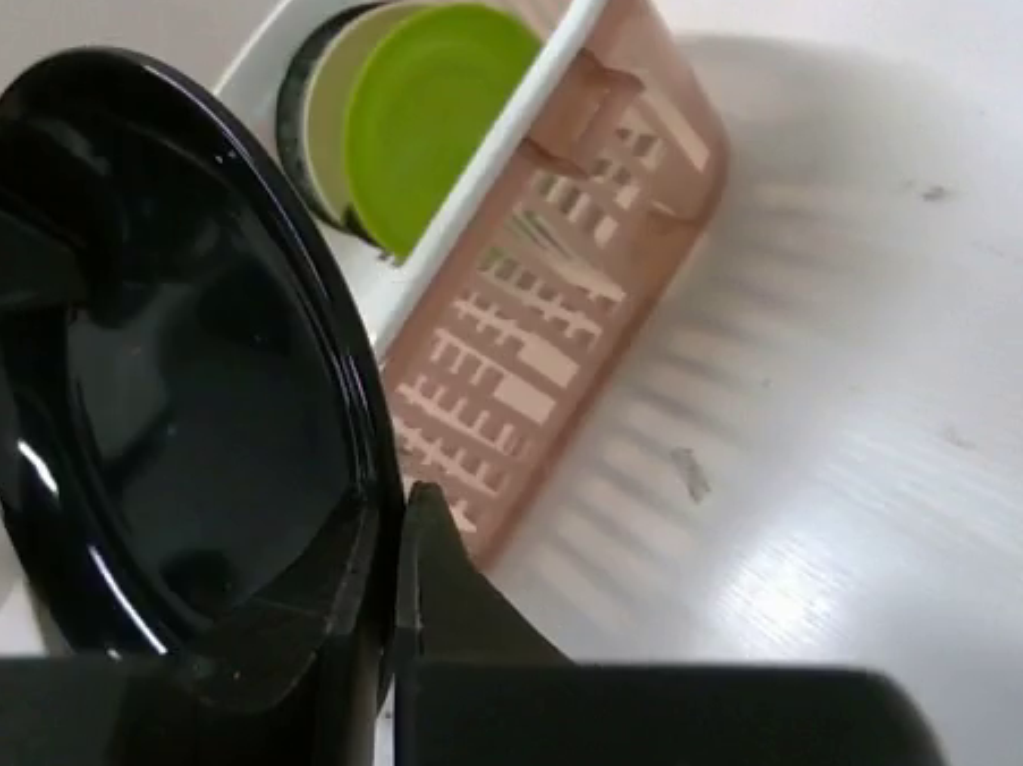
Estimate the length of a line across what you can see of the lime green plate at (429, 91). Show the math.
Actual size ≈ 13.4 cm
Edge pixels: (353, 211), (483, 7)
Apparent size = √((483 - 353)² + (211 - 7)²) = 242 px
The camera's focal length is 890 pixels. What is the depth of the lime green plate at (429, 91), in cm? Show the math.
Distance from the camera = focal length × actual size / apparent size = 890 × 13.4 / 242 = 49.3 cm
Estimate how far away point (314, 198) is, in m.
0.535
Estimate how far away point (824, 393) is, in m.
0.397
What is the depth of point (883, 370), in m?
0.383
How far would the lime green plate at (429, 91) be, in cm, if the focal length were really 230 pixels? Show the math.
Distance from the camera = focal length × actual size / apparent size = 230 × 13.4 / 242 = 12.7 cm
